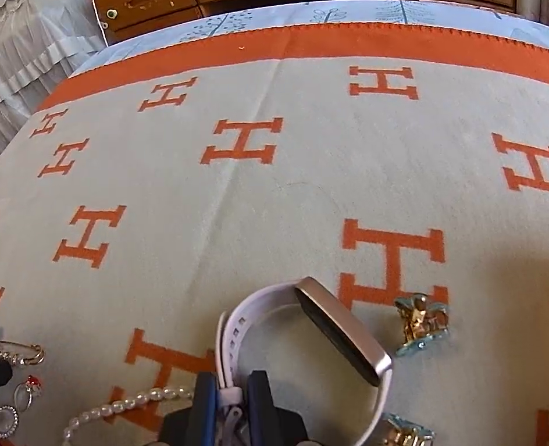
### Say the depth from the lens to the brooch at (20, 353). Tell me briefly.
15.4 cm or so.

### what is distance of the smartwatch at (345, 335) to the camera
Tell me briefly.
11.2 cm or so.

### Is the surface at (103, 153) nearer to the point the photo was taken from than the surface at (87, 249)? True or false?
False.

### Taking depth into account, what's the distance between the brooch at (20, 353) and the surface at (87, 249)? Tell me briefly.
About 7.5 cm apart.

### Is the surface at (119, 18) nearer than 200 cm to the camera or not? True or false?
True.

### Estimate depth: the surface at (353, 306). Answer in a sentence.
Its depth is about 13.5 cm.

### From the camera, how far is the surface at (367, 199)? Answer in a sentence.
That's 16.6 cm.

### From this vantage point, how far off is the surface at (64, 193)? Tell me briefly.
23.4 cm or so.

